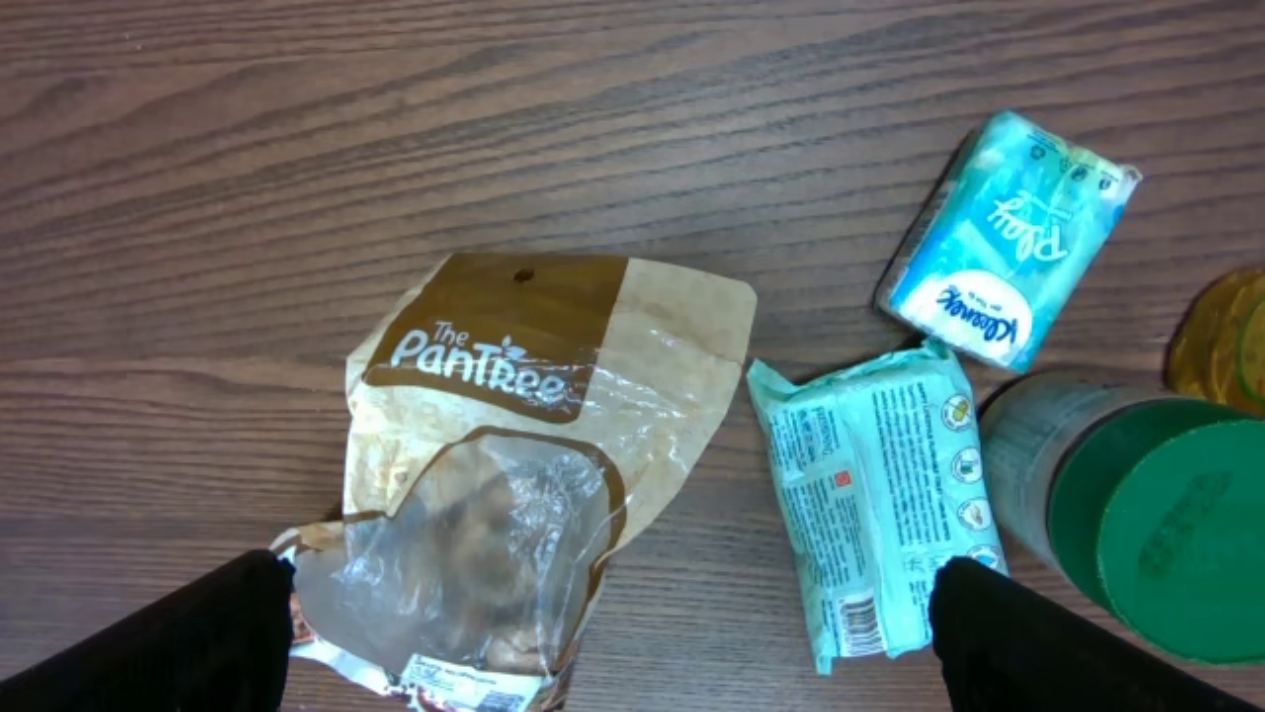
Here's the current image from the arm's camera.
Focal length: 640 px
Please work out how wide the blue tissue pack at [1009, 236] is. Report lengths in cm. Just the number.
5.4
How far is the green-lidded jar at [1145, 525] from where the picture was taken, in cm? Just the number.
16.3
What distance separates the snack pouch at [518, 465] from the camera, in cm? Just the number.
21.7
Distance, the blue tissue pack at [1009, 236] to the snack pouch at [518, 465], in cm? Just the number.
18.0
